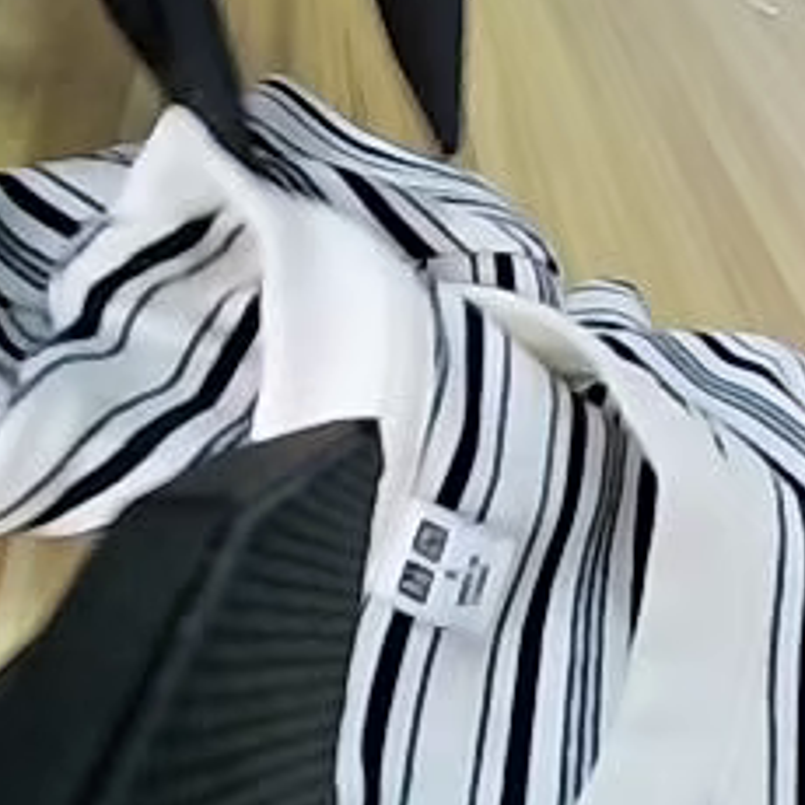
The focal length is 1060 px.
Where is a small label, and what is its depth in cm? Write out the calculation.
Pixel: (449, 568)
Opposite edges: (390, 547), (503, 594)
Size in pixels = √((503 − 390)² + (594 − 547)²) = 122 px
Actual size ≈ 2.0 cm
Distance from the camera = focal length × actual size / size in pixels = 1060 × 2.0 / 122 = 17.4 cm
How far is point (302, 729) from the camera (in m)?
0.08
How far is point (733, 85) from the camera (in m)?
0.49
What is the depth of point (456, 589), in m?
0.17
